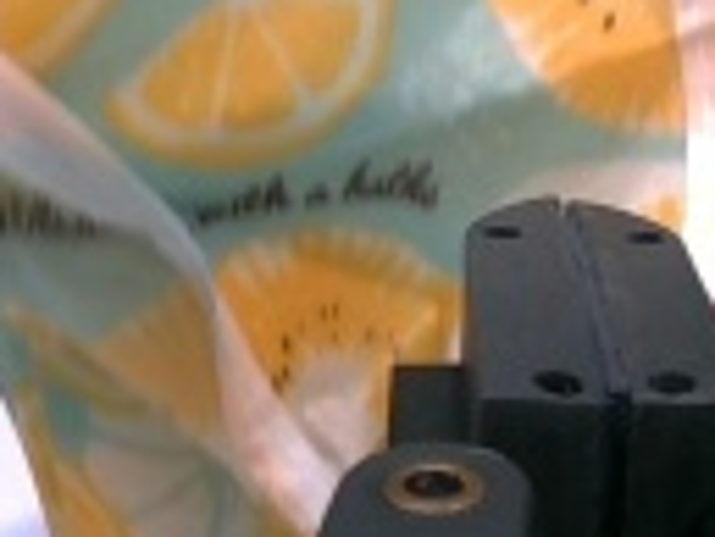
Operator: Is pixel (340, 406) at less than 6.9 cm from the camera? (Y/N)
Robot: N
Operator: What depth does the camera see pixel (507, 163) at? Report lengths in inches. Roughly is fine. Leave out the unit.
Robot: 6
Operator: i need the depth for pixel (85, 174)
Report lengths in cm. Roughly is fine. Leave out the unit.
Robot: 12
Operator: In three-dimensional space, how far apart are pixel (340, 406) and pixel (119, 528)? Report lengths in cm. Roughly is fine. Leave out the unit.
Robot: 4
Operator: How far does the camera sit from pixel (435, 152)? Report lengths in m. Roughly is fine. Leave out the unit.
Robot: 0.15
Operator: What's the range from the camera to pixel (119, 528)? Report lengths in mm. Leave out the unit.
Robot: 166
